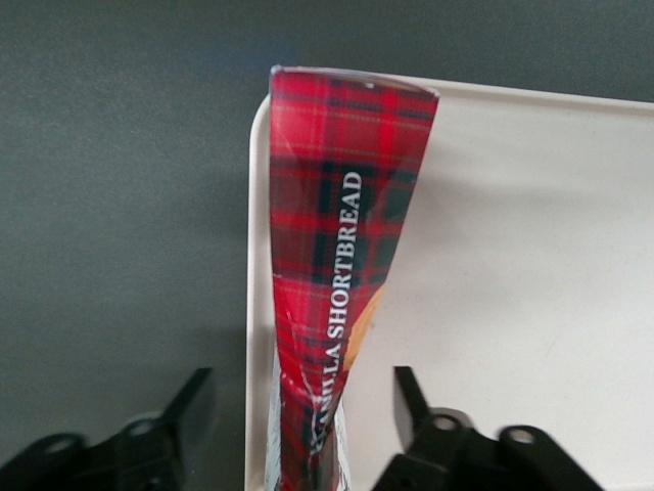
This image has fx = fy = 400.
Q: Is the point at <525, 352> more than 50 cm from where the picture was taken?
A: No.
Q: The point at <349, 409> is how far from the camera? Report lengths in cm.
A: 23 cm.
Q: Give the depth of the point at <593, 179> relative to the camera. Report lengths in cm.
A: 22 cm.
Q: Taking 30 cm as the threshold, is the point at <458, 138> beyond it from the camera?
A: No.
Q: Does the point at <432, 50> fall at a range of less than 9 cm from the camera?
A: No.
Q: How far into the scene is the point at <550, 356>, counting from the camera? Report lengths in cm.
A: 25 cm.
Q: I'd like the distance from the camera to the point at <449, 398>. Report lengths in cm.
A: 24 cm.
